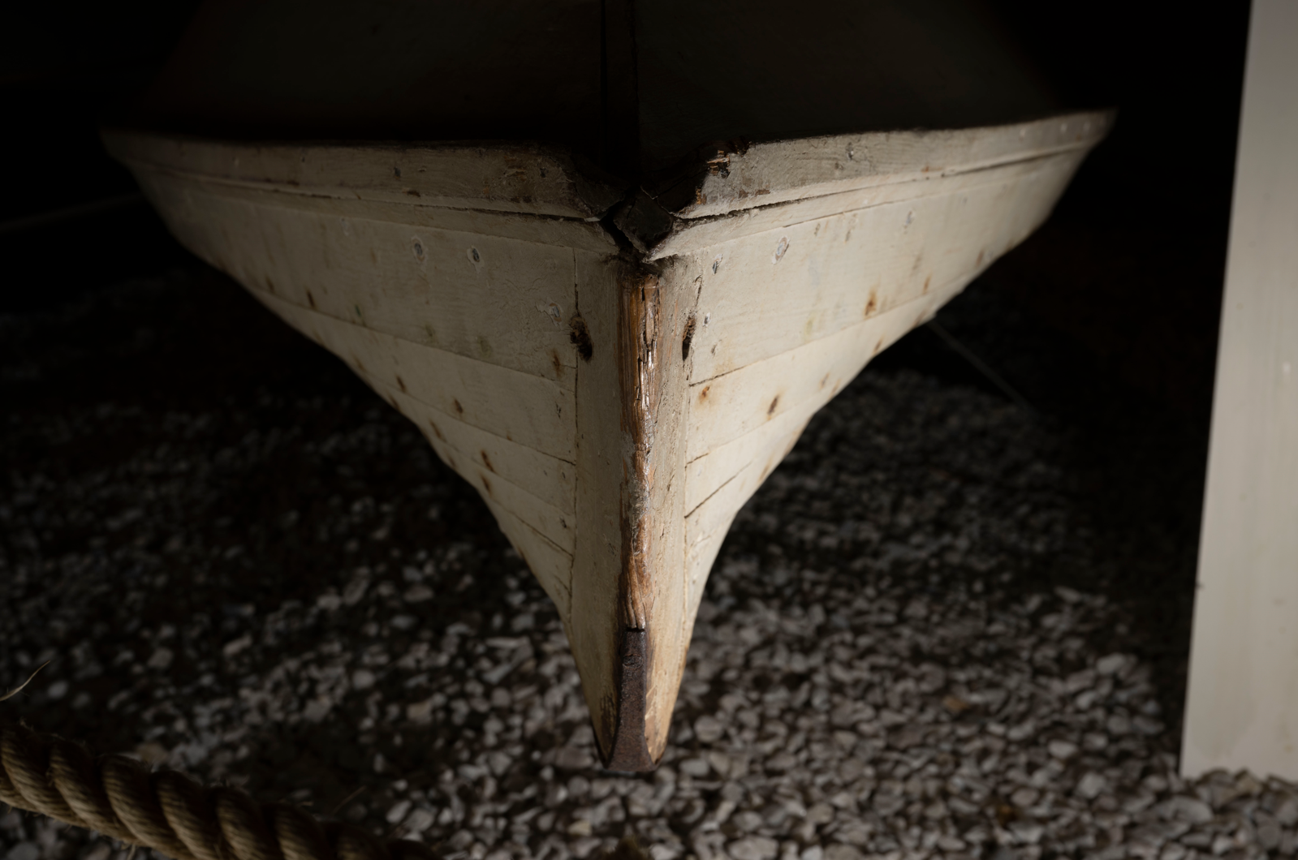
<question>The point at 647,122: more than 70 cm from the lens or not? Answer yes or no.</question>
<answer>Yes</answer>
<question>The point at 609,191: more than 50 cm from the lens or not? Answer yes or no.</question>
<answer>Yes</answer>
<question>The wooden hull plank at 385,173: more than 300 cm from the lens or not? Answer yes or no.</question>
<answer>No</answer>
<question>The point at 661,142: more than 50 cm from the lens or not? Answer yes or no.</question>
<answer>Yes</answer>
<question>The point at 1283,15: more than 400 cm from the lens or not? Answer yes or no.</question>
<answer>No</answer>
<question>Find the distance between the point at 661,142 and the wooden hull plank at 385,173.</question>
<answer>40.4 cm</answer>
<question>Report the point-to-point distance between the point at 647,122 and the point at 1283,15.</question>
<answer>142.4 cm</answer>
